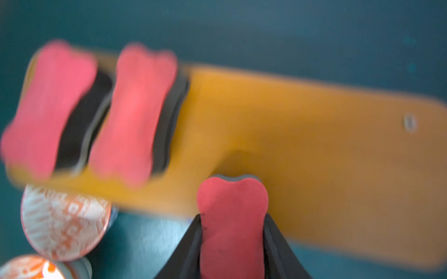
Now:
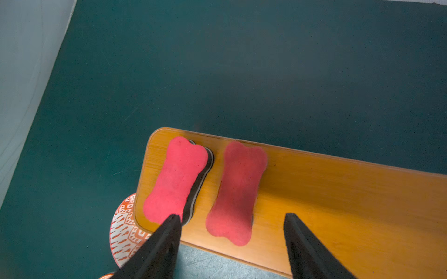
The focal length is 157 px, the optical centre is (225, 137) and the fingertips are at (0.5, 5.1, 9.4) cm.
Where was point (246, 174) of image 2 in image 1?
[148, 88]
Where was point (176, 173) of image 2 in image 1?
[50, 95]
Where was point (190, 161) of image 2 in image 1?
[70, 77]
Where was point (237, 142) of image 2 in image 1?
[135, 47]
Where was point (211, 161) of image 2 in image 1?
[111, 84]
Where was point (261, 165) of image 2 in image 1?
[167, 76]
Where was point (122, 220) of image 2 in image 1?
[40, 193]
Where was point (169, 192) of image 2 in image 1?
[40, 121]
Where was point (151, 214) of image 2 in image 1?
[13, 153]
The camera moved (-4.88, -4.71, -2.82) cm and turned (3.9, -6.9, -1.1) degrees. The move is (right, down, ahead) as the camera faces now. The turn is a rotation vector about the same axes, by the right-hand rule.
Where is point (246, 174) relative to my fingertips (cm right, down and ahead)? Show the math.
In image 1: (148, 88)
Lens distortion: small
Corrected for the turn = (148, 88) rotated by (-3.9, 6.9, 1.1) degrees = (172, 100)
Shift in x = 172 − 246 = -74 px
Pixels from centre = 172 − 225 = -53 px
Depth = (focal length × move right − pixels from centre × move ahead) ÷ shift = (157 × (-4.88) − (-53) × (-2.82)) ÷ (-74) = (-766.16 − 149.46) ÷ (-74) = -915.62 ÷ (-74) = 12.4 cm
Right of the camera ≈ 1.7 cm
Down from the camera ≈ 2.7 cm
From the fingertips = (right, down, depth) − fingertips = (1.7, 2.7, 12.4) − (0.5, 5.1, 9.4) = (1.2, -2.4, 3.0) cm
If I closed now, would that point be between the fingertips? no
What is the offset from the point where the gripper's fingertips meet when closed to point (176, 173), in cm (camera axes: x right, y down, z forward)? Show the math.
In image 1: (50, 95)
Lens distortion: small
Corrected for the turn = (50, 95) rotated by (-3.9, 6.9, 1.1) degrees = (90, 108)
Shift in x = 90 − 176 = -86 px
Pixels from centre = 90 − 225 = -135 px
Depth = (focal length × move right − pixels from centre × move ahead) ÷ shift = (157 × (-4.88) − (-135) × (-2.82)) ÷ (-86) = (-766.16 − 380.7) ÷ (-86) = -1146.86 ÷ (-86) = 13.3 cm
Right of the camera ≈ -4.2 cm
Down from the camera ≈ 2.9 cm
From the fingertips = (right, down, depth) − fingertips = (-4.2, 2.9, 13.3) − (0.5, 5.1, 9.4) = (-4.7, -2.2, 3.9) cm
If I closed now, would that point be between the fingertips? no
